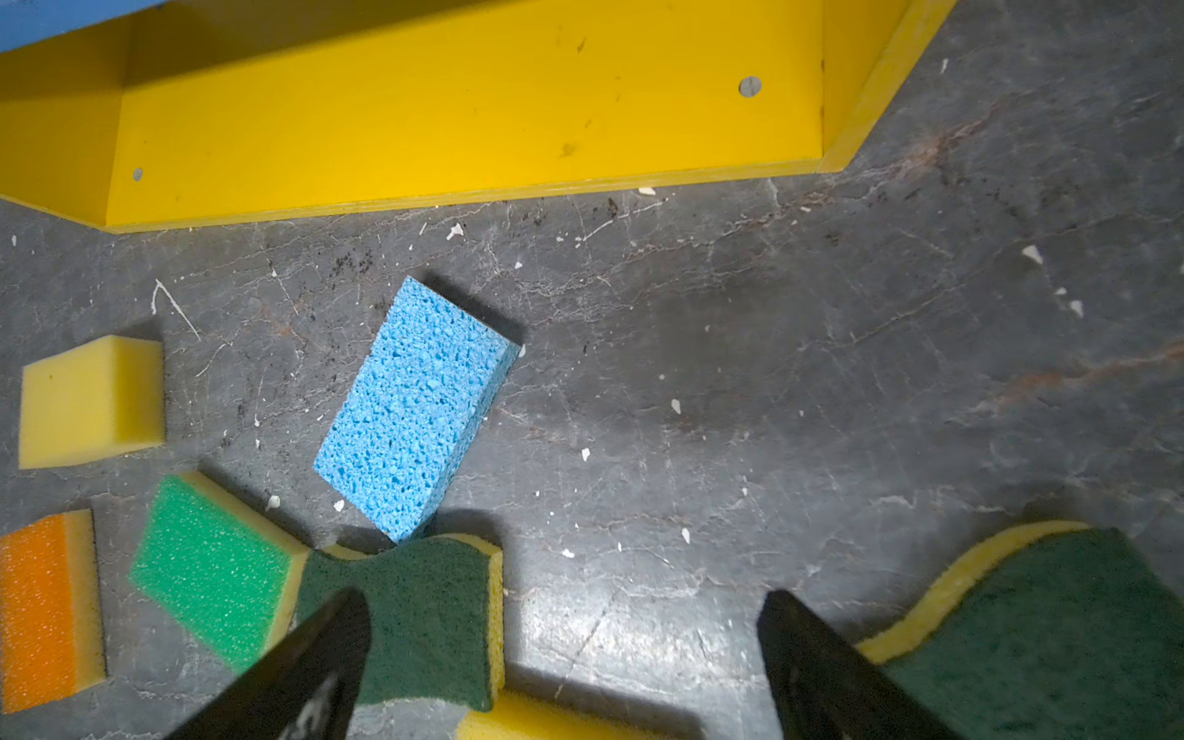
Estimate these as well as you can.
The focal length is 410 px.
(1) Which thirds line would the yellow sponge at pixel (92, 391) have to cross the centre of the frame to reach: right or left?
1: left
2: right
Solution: 2
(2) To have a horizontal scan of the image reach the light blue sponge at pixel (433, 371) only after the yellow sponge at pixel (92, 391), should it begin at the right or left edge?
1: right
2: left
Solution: 2
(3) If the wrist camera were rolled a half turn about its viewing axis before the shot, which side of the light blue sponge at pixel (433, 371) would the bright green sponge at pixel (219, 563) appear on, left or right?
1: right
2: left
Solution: 1
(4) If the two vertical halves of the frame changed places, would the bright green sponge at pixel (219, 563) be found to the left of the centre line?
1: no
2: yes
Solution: 1
